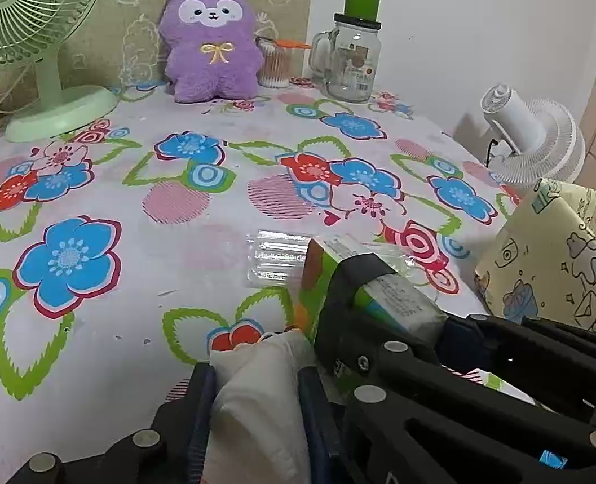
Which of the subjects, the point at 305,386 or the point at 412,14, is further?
the point at 412,14

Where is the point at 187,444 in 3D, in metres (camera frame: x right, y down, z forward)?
(-0.025, 0.048, 0.069)

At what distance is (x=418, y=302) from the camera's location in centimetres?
12.0

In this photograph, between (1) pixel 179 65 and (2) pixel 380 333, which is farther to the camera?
(1) pixel 179 65

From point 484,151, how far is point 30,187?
3.379ft

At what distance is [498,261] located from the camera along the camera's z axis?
0.209m

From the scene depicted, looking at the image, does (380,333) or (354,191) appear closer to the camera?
(380,333)

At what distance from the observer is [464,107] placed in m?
0.769

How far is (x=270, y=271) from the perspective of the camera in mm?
218

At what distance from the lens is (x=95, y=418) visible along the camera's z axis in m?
0.128

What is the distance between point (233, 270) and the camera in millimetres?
214

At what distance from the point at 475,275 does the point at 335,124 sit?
27.5cm

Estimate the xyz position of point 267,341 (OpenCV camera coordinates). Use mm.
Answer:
(-11, 36, 124)

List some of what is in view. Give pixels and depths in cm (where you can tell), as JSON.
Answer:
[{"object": "flowered tablecloth", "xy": [114, 205], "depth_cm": 24.7}, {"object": "purple plush toy", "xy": [212, 41], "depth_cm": 40.5}, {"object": "white folded tissue wad", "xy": [260, 431], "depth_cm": 8.7}, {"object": "glass mug jar", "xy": [347, 54]}, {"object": "green desk fan", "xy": [18, 3]}, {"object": "cotton-swab cup", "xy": [276, 65], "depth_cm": 49.9}]

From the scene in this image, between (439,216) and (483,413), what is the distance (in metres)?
0.262

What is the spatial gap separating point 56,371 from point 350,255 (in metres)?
0.161

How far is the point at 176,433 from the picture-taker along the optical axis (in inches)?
2.90

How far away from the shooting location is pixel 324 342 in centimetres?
13.0
